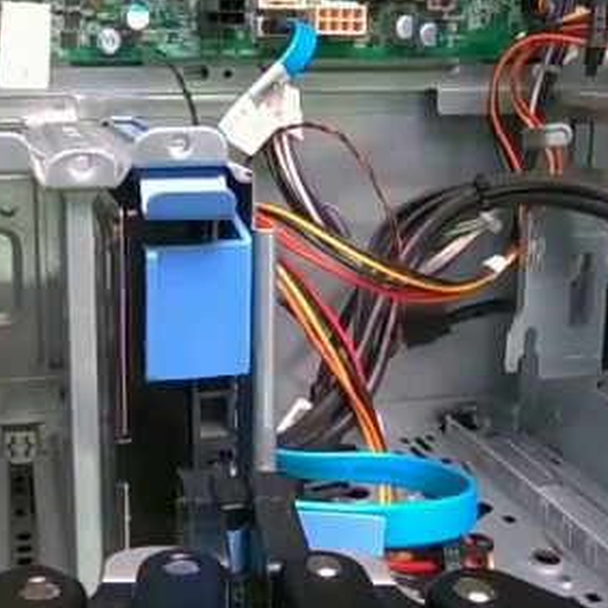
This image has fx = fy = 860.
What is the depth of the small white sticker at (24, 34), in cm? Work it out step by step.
Actual size ≈ 2.4 cm
Opposite edges: (24, 3), (24, 89)
Size in pixels = 89 − 3 = 86 px
Depth = focal length × actual size / size in pixels = 860 × 2.4 / 86 = 24.0 cm
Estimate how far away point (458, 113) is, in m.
0.33
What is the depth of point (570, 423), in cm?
31.9
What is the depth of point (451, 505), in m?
0.17
